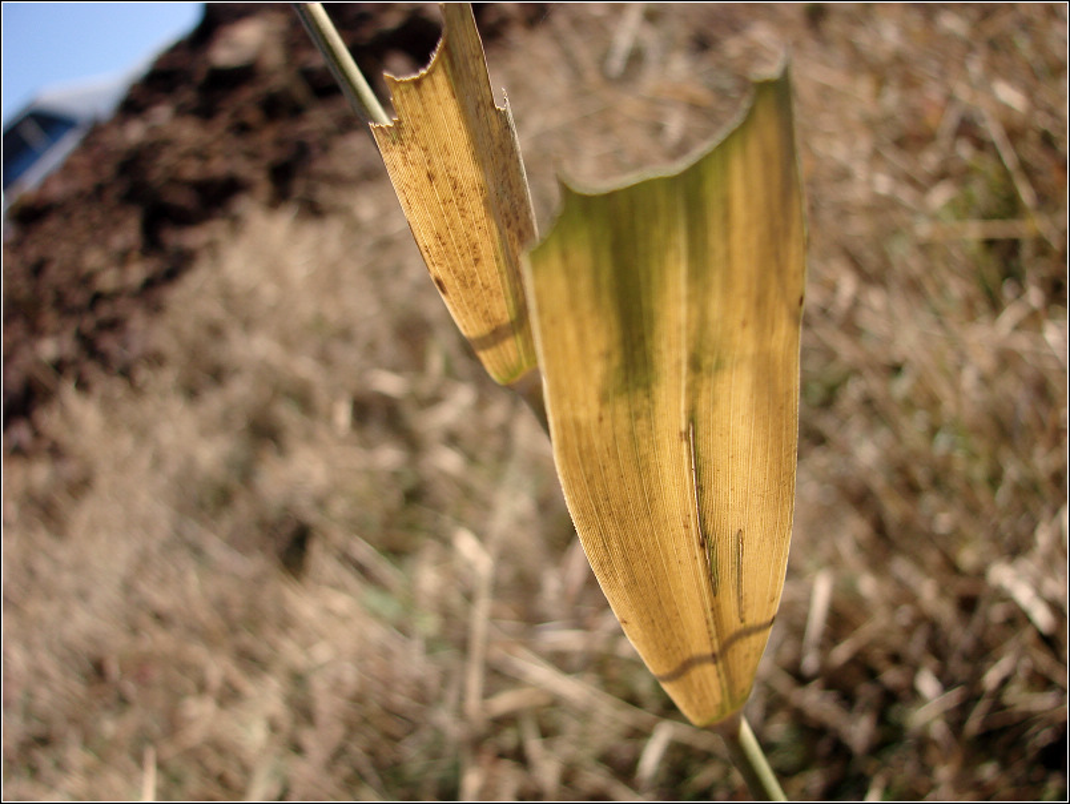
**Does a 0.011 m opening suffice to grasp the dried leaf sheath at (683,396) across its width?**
No.

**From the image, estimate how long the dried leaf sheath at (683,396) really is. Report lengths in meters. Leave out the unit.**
0.060

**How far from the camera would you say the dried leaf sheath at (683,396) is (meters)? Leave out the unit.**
0.103

